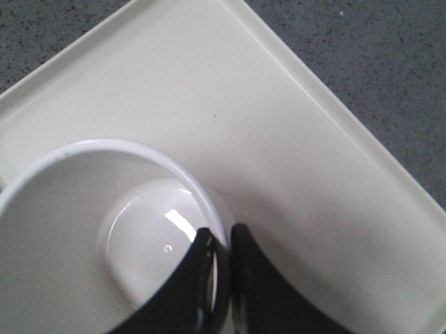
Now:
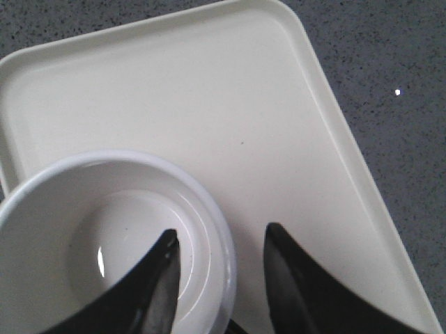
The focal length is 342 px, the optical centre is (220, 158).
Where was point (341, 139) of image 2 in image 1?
[303, 78]
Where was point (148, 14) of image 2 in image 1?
[83, 30]
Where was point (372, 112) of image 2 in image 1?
[324, 41]
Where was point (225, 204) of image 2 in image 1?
[218, 177]
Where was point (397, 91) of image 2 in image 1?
[341, 12]
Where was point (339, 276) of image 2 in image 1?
[343, 202]
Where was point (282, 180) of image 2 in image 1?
[262, 136]
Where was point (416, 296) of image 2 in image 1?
[418, 194]
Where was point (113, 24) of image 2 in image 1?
[55, 51]
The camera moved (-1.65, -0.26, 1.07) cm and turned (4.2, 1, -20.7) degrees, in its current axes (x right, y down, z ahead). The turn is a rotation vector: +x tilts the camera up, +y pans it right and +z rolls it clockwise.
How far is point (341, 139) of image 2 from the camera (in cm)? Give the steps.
Match in image 1: (303, 78)
Lens distortion: small
Without the rotation = (303, 78) rotated by (-4.2, -1, 20.7) degrees = (314, 137)
Disparity in x = 314 − 341 = -27 px
Pixels from centre = 314 − 220 = 94 px
Depth = (focal length × move right − pixels from centre × move ahead) ÷ disparity = (342 × (-1.65) − 94 × 1.07) ÷ (-27) = (-564.3 − 100.58) ÷ (-27) = -664.88 ÷ (-27) = 24.6 cm
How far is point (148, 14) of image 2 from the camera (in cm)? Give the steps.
Match in image 1: (83, 30)
Lens distortion: small
Without the rotation = (83, 30) rotated by (-4.2, -1, 20.7) degrees = (129, 17)
Disparity in x = 129 − 148 = -19 px
Pixels from centre = 129 − 220 = -91 px
Depth = (focal length × move right − pixels from centre × move ahead) ÷ disparity = (342 × (-1.65) − (-91) × 1.07) ÷ (-19) = (-564.3 − (-97.37)) ÷ (-19) = -466.93 ÷ (-19) = 24.6 cm
